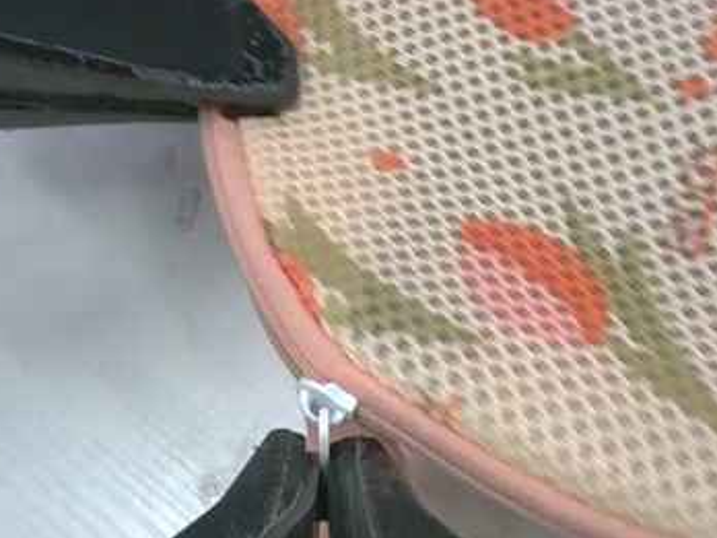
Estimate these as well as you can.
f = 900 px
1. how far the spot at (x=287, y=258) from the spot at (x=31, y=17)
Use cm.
5.6
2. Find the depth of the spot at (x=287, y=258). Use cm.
15.0
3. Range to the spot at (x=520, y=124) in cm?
16.1
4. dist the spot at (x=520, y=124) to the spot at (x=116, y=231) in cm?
11.8
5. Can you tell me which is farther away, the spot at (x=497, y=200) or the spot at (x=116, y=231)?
spot at (x=116, y=231)
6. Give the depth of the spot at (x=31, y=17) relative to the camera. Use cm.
14.6
